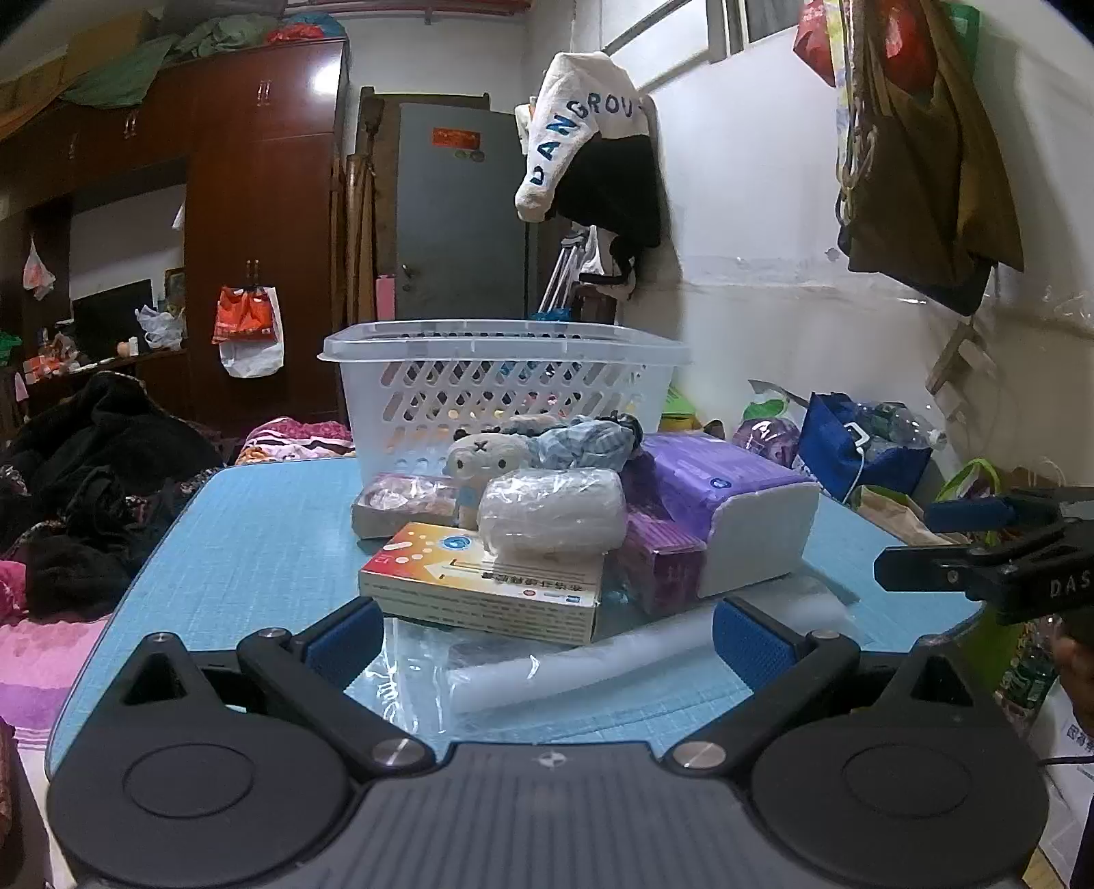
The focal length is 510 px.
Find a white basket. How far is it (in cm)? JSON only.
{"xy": [416, 381], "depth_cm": 35.1}
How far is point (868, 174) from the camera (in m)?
0.469
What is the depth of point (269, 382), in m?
2.215
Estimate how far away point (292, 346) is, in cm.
219.9
